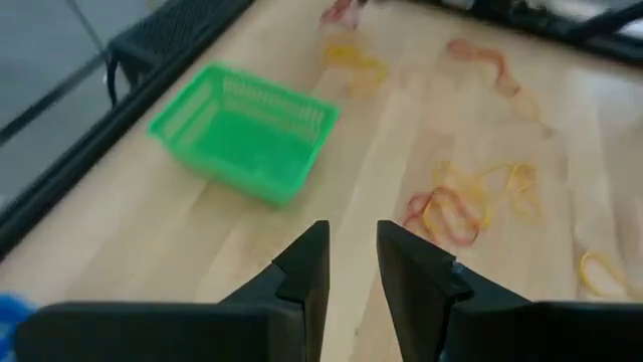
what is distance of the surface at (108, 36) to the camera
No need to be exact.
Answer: Approximately 169 centimetres.
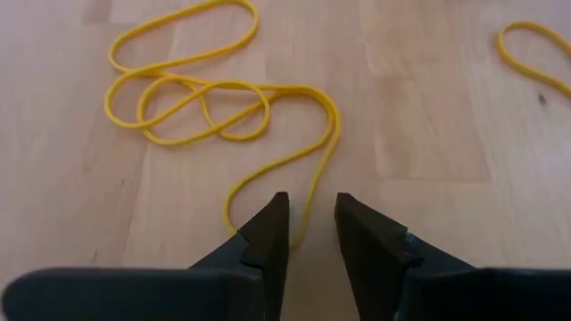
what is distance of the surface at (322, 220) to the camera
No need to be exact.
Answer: Approximately 11 centimetres.
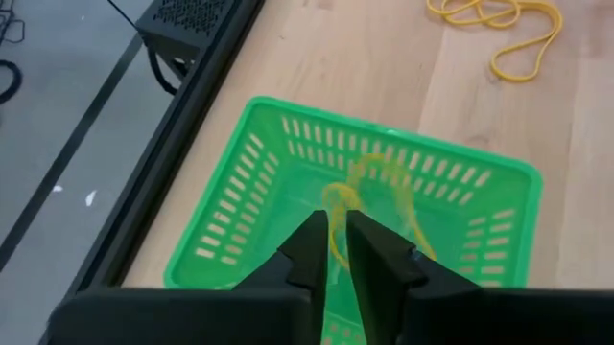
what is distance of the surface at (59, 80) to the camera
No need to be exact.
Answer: Approximately 147 centimetres.
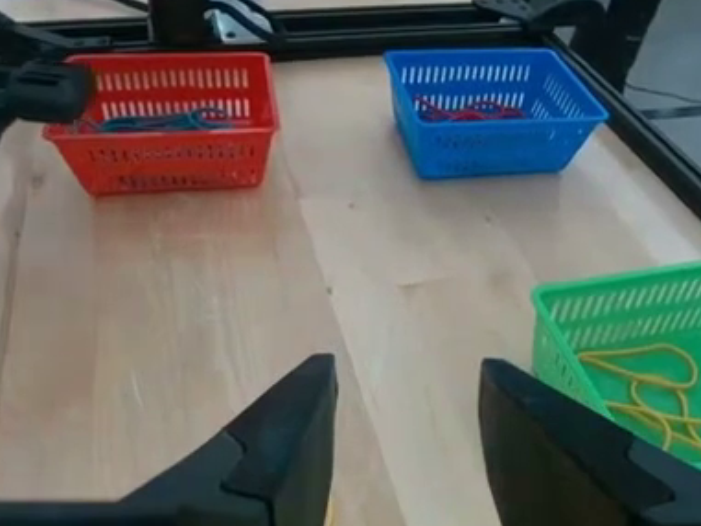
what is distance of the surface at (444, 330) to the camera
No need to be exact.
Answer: Approximately 36 centimetres.
